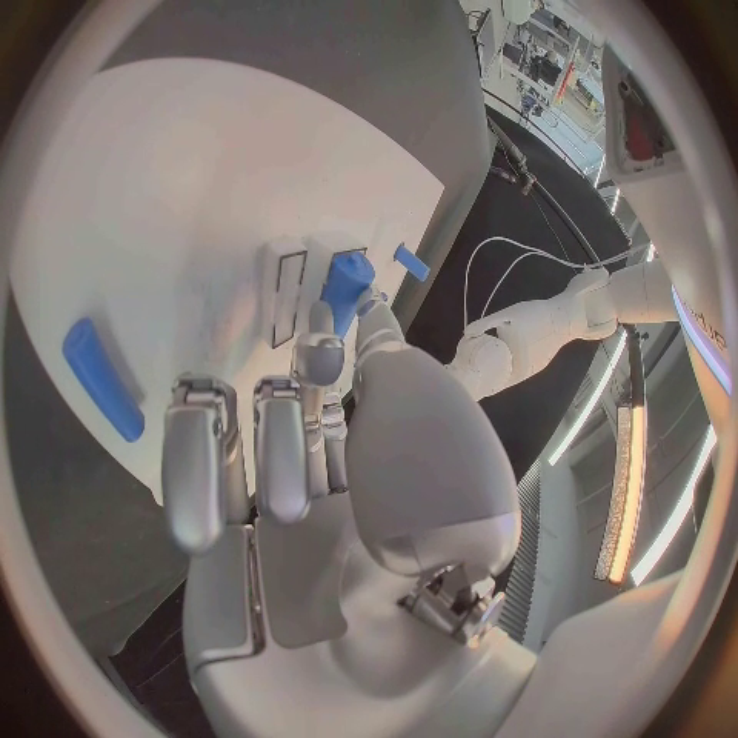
**The spot at pixel (275, 291) — depth? Use a full sentence.**
Seen from the camera, the spot at pixel (275, 291) lies at a depth of 10.7 centimeters.

**Now find how far the spot at pixel (329, 239) is from the spot at pixel (512, 360). Use a full sentence.**
The vector from the spot at pixel (512, 360) to the spot at pixel (329, 239) has a length of 33.4 centimeters.

**Tell me how far into the scene the spot at pixel (528, 348) sits, measured from the camera. Use a full sentence.**
The spot at pixel (528, 348) lies at roughly 28.8 centimeters from the camera.

